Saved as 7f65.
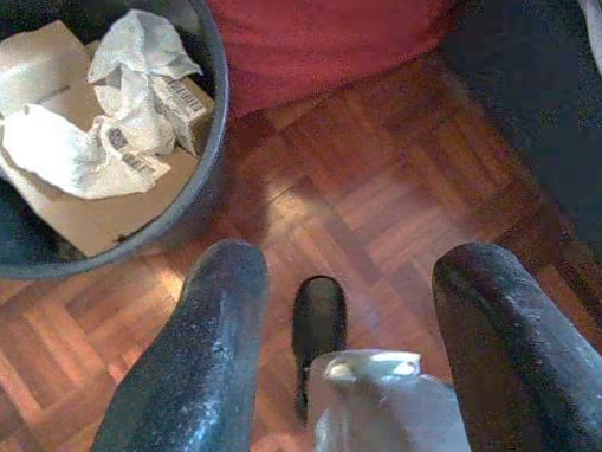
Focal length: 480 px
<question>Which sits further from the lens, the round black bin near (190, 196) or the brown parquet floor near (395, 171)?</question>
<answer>the brown parquet floor</answer>
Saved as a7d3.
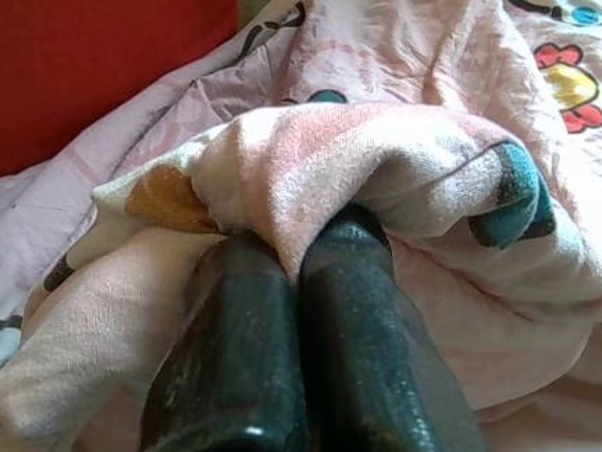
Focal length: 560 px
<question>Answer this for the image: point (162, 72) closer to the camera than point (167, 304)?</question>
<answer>no</answer>
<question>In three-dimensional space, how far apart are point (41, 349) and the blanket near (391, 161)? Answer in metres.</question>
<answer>0.065 meters</answer>
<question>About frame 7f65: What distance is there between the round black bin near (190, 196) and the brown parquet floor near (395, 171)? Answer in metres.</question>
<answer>0.377 meters</answer>
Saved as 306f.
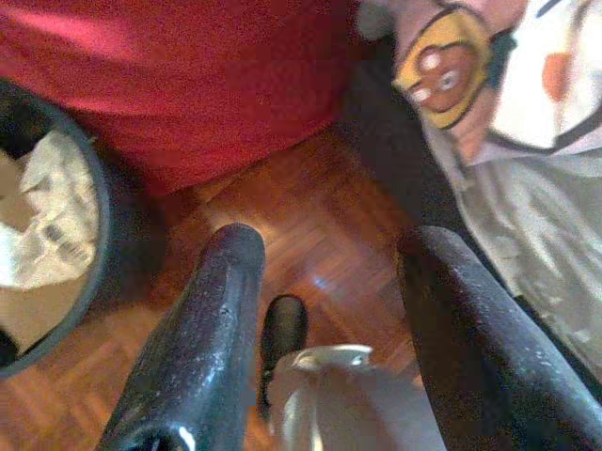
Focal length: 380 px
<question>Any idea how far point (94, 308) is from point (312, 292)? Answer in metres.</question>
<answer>0.347 meters</answer>
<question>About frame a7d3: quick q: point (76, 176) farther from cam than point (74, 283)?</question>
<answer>yes</answer>
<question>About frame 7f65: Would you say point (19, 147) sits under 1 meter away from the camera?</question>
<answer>yes</answer>
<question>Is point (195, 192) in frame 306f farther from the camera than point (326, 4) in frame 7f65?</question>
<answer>yes</answer>
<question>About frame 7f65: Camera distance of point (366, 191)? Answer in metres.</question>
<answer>0.672 meters</answer>
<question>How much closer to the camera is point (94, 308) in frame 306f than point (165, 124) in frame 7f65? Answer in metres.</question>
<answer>0.158 meters</answer>
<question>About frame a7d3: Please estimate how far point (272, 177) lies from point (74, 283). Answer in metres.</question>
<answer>0.051 meters</answer>
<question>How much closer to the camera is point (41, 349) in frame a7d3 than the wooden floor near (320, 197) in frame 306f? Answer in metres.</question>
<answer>0.565 meters</answer>
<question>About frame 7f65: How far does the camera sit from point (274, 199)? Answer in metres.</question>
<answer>0.668 meters</answer>
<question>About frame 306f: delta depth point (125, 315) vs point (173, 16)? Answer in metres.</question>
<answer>0.310 meters</answer>
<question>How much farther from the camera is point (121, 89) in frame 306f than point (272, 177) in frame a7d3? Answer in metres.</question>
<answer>0.279 meters</answer>
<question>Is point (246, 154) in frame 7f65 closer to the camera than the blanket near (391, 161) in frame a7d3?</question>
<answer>no</answer>
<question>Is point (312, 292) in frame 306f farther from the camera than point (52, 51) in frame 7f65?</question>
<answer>yes</answer>
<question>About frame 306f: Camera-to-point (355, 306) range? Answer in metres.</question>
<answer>0.636 meters</answer>
